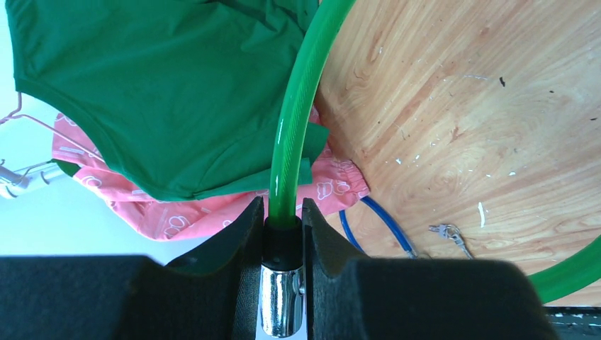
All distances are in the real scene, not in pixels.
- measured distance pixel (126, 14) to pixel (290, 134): 47.8 cm.
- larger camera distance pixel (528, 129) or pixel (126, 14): Pixel (126, 14).
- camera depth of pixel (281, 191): 12.6 cm.
